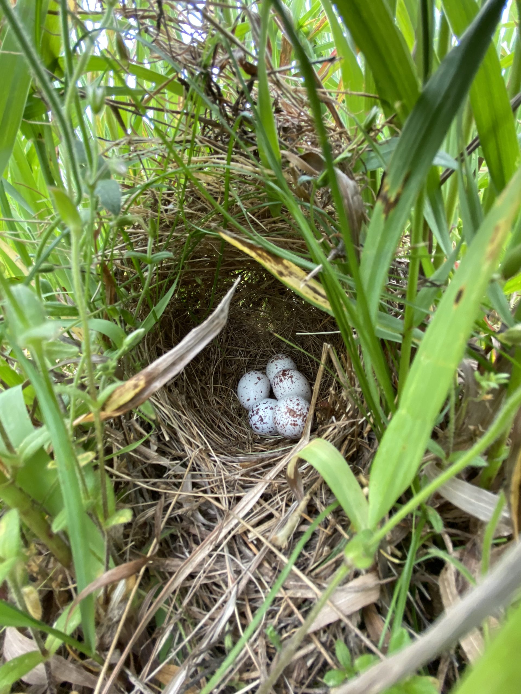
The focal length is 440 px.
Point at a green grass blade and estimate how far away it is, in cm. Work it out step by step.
Location: (67, 488)
Edges: (17, 347), (92, 647)
Size in pixels = √((92 − 17)² + (647 − 347)²) = 309 px
True size ≈ 9.9 cm
Depth = focal length × true size ÷ size in pixels = 440 × 9.9 ÷ 309 = 14.1 cm
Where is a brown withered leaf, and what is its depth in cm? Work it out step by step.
Location: (165, 365)
Edges: (74, 423), (240, 280)
Size in pixels = √((240 − 74)² + (423 − 280)²) = 219 px
True size ≈ 7.4 cm
Depth = focal length × true size ÷ size in pixels = 440 × 7.4 ÷ 219 = 14.9 cm
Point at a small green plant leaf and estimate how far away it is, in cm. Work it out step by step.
Location: (338, 479)
Edges: (313, 440), (367, 526)
Size in pixels = √((367 − 313)² + (526 − 440)²) = 102 px
True size ≈ 3.2 cm
Depth = focal length × true size ÷ size in pixels = 440 × 3.2 ÷ 102 = 13.8 cm
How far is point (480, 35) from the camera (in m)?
0.12
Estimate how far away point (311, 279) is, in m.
0.18
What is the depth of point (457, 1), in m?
0.15
